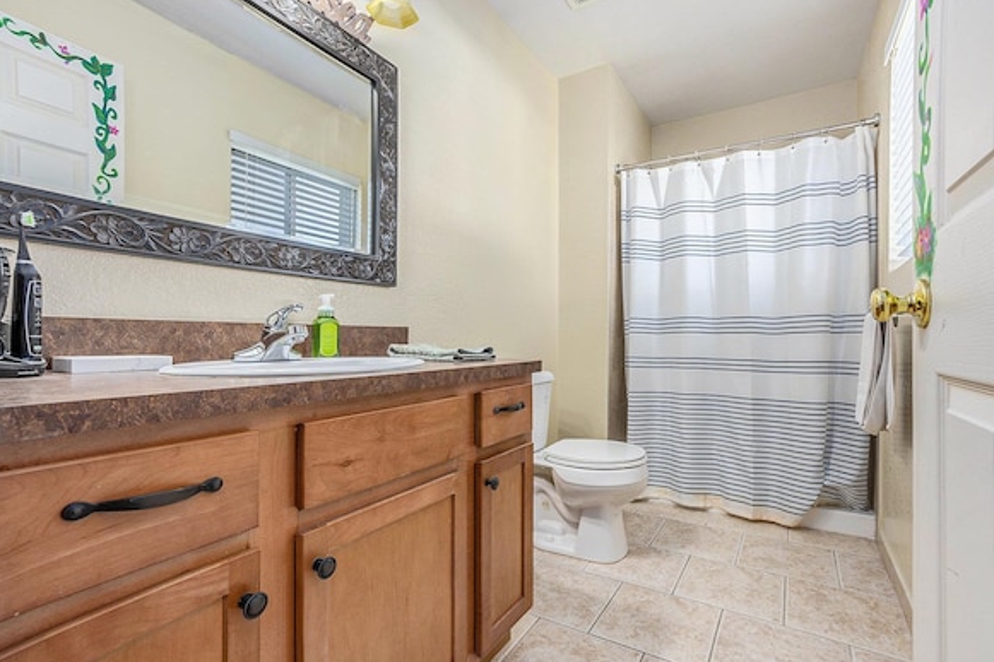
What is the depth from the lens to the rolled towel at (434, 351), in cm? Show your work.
Opposite edges: (386, 350), (496, 355)
Actual span across the line of sight: about 31.2 cm
Span in pixels = sqrt((496 - 386)^2 + (355 - 350)^2) = 110 px
Focal length: about 470 px
Depth = focal length * actual span / span in pixels = 470 * 31.2 / 110 = 133.3 cm
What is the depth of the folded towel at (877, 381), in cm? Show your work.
Opposite edges: (872, 315), (870, 435)
Actual span across the line of sight: about 36.0 cm
Span in pixels = sqrt((872 - 870)^2 + (435 - 315)^2) = 120 px
Depth = focal length * actual span / span in pixels = 470 * 36.0 / 120 = 141.0 cm
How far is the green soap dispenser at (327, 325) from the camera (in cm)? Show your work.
Opposite edges: (325, 294), (325, 357)
Actual span across the line of sight: about 17.3 cm
Span in pixels = 357 - 294 = 63 px
Depth = focal length * actual span / span in pixels = 470 * 17.3 / 63 = 129.1 cm
